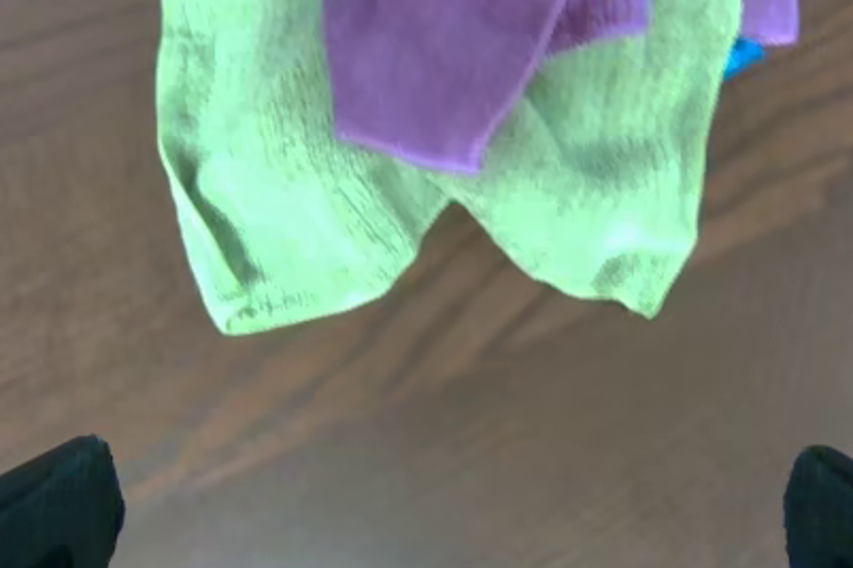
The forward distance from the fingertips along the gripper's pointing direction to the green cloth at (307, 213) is 196mm.
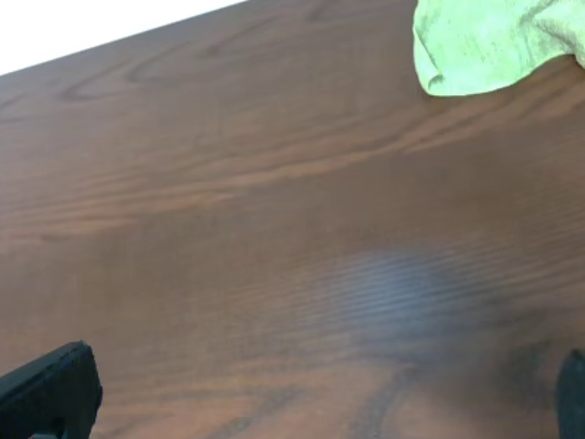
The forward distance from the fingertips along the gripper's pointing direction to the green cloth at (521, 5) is 379mm.
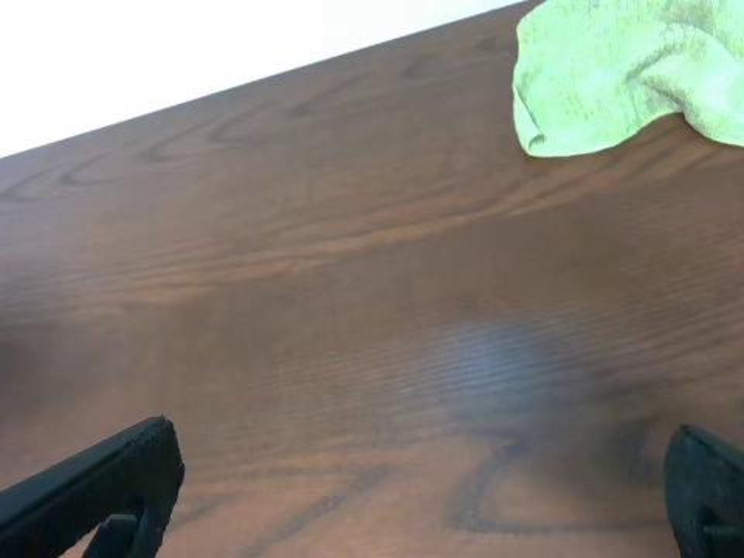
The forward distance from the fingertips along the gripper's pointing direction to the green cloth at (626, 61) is 379mm.
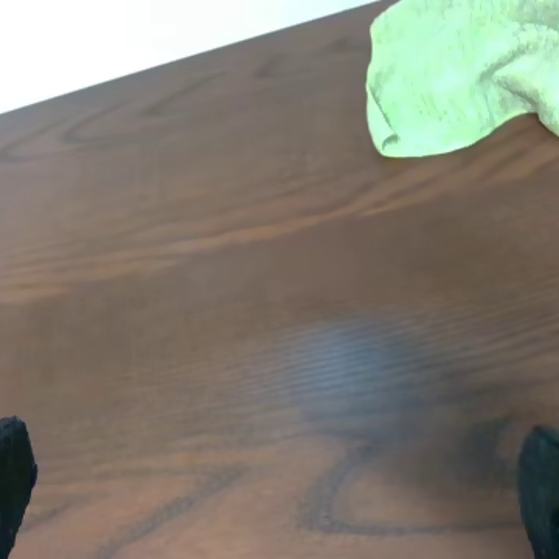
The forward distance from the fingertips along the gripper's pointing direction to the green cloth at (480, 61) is 380mm.
